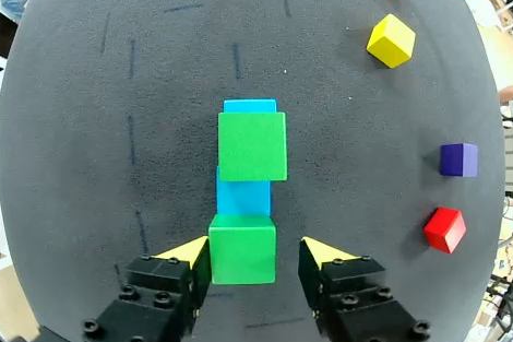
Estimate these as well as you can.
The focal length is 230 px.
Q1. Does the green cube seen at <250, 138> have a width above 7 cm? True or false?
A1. False.

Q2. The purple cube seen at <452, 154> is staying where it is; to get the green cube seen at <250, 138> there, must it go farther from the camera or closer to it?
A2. farther

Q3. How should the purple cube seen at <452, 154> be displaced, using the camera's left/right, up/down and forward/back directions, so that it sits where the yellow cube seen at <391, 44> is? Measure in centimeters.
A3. left 7.6, up 8.7, back 1.2

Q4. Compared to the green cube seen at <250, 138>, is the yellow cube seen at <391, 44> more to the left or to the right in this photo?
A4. right

